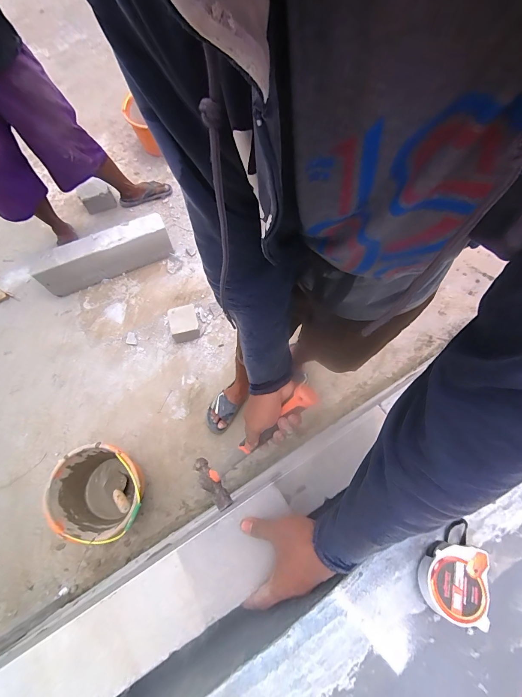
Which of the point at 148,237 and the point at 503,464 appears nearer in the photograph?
the point at 503,464

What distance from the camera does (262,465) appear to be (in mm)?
1274

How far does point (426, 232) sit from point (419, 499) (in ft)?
0.79

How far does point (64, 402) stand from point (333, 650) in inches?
54.55

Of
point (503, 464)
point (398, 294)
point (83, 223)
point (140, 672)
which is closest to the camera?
point (503, 464)

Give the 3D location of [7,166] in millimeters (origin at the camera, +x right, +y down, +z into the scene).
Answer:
(-981, -704, 1195)

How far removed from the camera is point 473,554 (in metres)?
0.36

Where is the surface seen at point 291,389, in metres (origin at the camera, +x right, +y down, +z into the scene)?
(0.048, 0.065, 0.501)

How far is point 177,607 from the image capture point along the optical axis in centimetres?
41.4

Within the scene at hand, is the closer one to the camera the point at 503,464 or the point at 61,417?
the point at 503,464

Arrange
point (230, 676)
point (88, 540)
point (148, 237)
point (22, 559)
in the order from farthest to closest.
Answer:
point (148, 237) → point (22, 559) → point (88, 540) → point (230, 676)

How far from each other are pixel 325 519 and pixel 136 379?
1231 mm

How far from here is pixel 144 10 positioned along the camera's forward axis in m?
0.18

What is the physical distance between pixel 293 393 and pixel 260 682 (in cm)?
33.2

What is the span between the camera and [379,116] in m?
0.19

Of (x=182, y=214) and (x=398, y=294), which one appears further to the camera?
(x=182, y=214)

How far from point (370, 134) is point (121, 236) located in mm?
1462

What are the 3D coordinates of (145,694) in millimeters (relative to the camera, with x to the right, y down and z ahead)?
(-145, 430, 395)

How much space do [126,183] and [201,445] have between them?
143.8 centimetres

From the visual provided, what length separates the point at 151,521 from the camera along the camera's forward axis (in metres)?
1.20

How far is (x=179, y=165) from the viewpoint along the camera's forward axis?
1.000ft

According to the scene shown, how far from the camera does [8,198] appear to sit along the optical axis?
4.096 feet

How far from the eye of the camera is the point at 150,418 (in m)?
1.34
